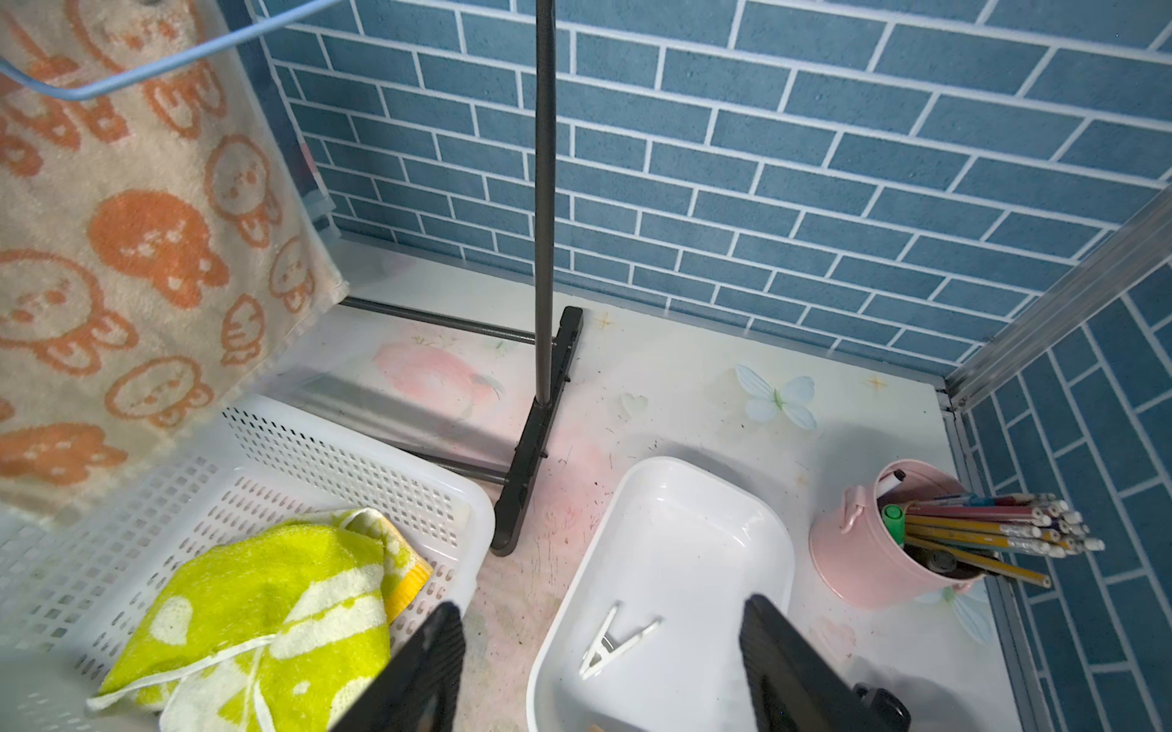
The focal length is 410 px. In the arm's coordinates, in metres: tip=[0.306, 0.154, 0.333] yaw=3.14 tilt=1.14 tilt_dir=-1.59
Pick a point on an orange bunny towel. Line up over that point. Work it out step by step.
Orange bunny towel: pixel (168, 270)
Where the gripper would land: (580, 700)
Offset right in the picture ≈ -0.285 m
Offset up in the picture ≈ 0.204 m
Picture right, in the arm's axes = (cos(yaw), sin(yaw)) = (cos(3.14), sin(3.14)) = (-1.000, 0.002)
Picture up, in the arm's axes = (-sin(yaw), cos(yaw)) = (-0.002, -1.000)
Move = offset right * picture right + offset up * picture up = -0.285 * (-1.000, 0.002) + 0.204 * (-0.002, -1.000) = (0.285, -0.205) m
Target = tip + move = (0.306, 0.154) + (0.285, -0.205) = (0.591, -0.051) m
Length of the move = sqrt(0.285^2 + (-0.205)^2) = 0.351 m
Lined up before the move (within 0.02 m)? 0.351 >= 0.02, so no
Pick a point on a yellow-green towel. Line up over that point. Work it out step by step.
Yellow-green towel: pixel (258, 646)
Where the gripper would land: (580, 700)
Offset right in the picture ≈ -0.248 m
Offset up in the picture ≈ 0.026 m
Picture right, in the arm's axes = (cos(yaw), sin(yaw)) = (cos(3.14), sin(3.14)) = (-1.000, 0.002)
Picture up, in the arm's axes = (-sin(yaw), cos(yaw)) = (-0.002, -1.000)
Move = offset right * picture right + offset up * picture up = -0.248 * (-1.000, 0.002) + 0.026 * (-0.002, -1.000) = (0.248, -0.026) m
Target = tip + move = (0.306, 0.154) + (0.248, -0.026) = (0.554, 0.128) m
Length of the move = sqrt(0.248^2 + (-0.026)^2) = 0.249 m
Lined up before the move (within 0.02 m)? 0.249 >= 0.02, so no
